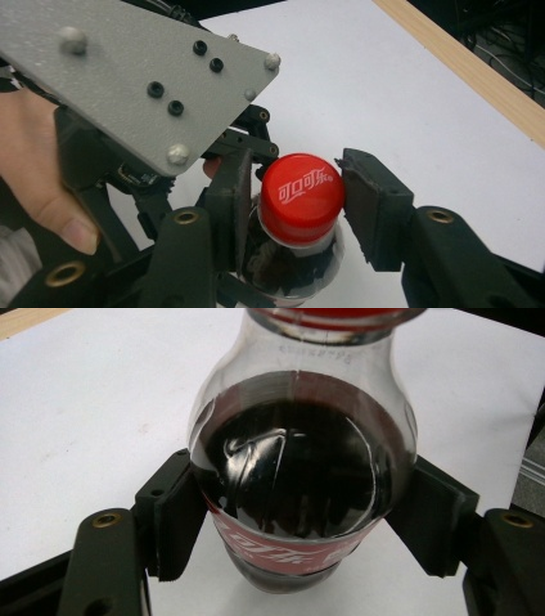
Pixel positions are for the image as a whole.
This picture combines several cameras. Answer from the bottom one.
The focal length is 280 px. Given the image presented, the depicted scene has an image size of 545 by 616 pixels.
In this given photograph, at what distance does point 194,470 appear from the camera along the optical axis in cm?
8.6

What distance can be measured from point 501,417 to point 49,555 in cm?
39.5

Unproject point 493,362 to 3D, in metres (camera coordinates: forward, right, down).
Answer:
(0.315, 0.251, -0.114)

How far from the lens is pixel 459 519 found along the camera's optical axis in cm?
7.5

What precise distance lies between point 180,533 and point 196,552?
11.8cm

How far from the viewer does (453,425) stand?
0.857 feet

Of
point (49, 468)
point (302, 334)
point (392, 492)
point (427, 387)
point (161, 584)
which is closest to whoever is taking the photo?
point (302, 334)

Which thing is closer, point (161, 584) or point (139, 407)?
point (161, 584)

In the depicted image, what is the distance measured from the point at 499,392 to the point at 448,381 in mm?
52

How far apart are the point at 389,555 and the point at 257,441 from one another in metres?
0.163

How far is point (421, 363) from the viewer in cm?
30.9

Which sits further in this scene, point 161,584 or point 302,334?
point 161,584

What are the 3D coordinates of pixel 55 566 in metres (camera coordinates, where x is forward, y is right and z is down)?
(0.064, -0.050, 0.024)

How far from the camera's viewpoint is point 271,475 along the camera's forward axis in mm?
71

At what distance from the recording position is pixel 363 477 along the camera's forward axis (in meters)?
0.073

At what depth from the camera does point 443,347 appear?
0.327 metres

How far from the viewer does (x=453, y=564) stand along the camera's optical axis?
0.078 metres
